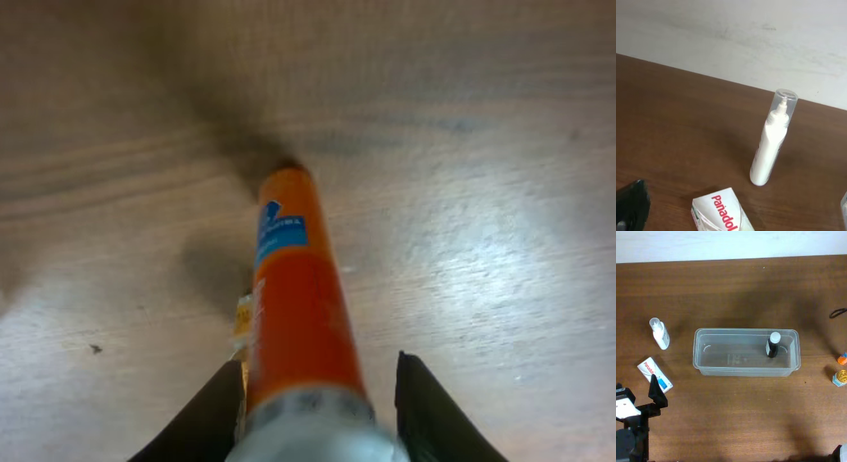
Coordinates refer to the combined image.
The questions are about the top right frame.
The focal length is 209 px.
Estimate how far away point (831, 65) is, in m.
0.577
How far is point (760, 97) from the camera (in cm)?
58.0
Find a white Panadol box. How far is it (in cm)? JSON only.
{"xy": [720, 211], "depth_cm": 23.0}
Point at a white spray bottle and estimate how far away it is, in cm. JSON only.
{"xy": [769, 147], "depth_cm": 27.1}
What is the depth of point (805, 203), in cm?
30.3
